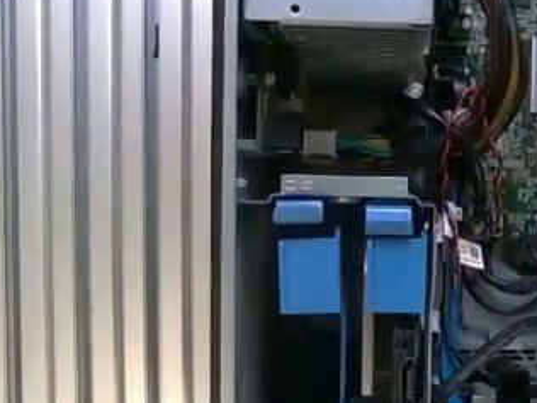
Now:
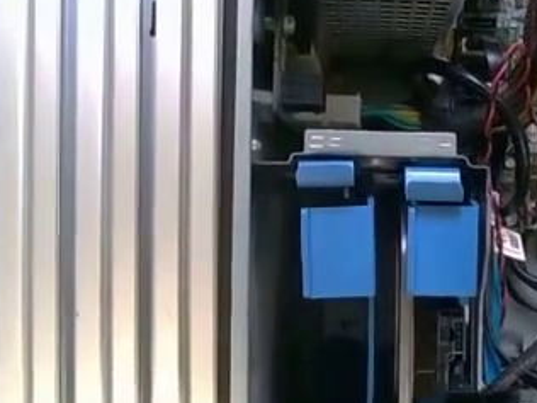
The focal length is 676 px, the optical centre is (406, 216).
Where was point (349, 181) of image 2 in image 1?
[318, 218]
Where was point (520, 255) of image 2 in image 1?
[479, 264]
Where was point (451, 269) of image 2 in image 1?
[402, 291]
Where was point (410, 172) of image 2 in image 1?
[370, 210]
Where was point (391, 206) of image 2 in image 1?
[357, 233]
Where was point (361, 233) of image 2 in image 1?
[328, 261]
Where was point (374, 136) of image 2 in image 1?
[340, 180]
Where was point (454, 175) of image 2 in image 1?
[407, 213]
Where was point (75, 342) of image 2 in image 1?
[90, 333]
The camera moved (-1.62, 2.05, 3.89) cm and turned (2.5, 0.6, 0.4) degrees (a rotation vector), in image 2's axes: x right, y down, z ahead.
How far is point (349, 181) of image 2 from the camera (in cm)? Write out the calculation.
Same point in image 1: (318, 218)
Lens distortion: small
With the camera's turn undone = (318, 218) rotated by (-2.5, -0.6, -0.4) degrees = (311, 248)
Shift in y = 248 - 181 = 67 px
Pixels from centre = 248 - 216 = 32 px
Depth = (focal length * move down - pixels from centre * move ahead) / shift = (676 * 2.05 - 32 * 3.89) / 67 = (1385.8 - 124.48) / 67 = 1261.32 / 67 = 18.8 cm
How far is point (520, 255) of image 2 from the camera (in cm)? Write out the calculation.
Same point in image 1: (479, 264)
Lens distortion: small
With the camera's turn undone = (479, 264) rotated by (-2.5, -0.6, -0.4) degrees = (473, 293)
Shift in x = 473 - 520 = -47 px
Pixels from centre = 473 - 406 = 67 px
Depth = (focal length * move right - pixels from centre * move ahead) / shift = (676 * (-1.62) - 67 * 3.89) / (-47) = (-1095.12 - 260.63) / (-47) = -1355.75 / (-47) = 28.8 cm
